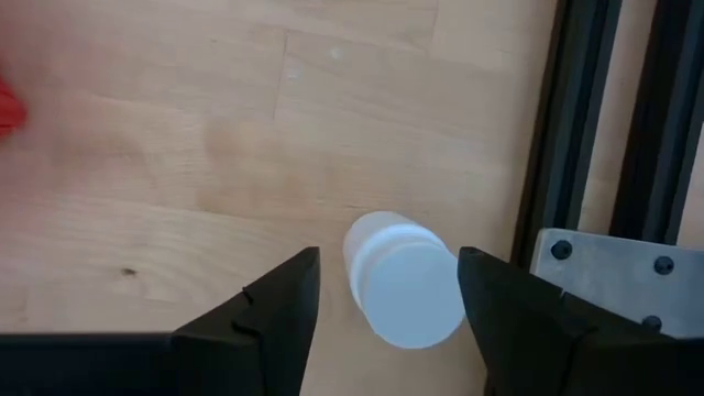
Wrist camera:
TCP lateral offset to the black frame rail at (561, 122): Right by 4in.
